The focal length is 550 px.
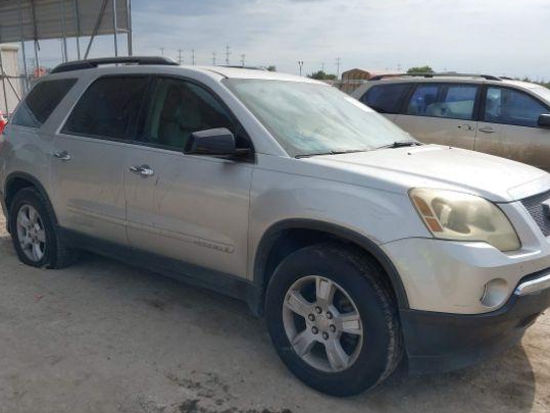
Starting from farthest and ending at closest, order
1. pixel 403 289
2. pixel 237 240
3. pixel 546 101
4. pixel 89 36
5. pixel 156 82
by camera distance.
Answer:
pixel 89 36 > pixel 546 101 > pixel 156 82 > pixel 237 240 > pixel 403 289

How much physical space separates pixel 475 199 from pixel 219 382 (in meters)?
1.73

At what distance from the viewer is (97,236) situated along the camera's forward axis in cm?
440

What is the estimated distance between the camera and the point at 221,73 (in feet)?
12.5

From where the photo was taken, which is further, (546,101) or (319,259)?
(546,101)

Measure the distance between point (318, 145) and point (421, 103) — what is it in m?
5.53

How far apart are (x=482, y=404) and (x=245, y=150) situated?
6.41 ft

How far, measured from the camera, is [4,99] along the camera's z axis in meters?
15.5

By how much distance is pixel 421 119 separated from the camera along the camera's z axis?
836 centimetres

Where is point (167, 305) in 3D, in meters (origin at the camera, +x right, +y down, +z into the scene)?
(-0.82, 0.76, 4.26)

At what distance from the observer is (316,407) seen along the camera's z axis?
2.93 metres

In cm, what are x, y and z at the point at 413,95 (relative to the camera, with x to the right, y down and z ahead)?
(216, -173, 851)

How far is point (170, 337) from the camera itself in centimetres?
374

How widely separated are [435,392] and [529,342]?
3.26 ft

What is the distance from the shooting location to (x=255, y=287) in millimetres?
3360

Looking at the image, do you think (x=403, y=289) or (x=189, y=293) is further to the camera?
(x=189, y=293)

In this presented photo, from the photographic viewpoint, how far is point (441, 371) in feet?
9.01

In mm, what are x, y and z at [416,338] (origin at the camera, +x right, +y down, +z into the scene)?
(694, 644, 2680)

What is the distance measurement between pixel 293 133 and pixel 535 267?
1.58 meters

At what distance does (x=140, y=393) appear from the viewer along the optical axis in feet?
10.0

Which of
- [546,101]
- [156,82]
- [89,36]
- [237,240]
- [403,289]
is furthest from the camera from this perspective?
[89,36]

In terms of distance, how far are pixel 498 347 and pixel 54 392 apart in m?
2.39

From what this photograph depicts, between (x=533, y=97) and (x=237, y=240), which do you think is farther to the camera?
(x=533, y=97)
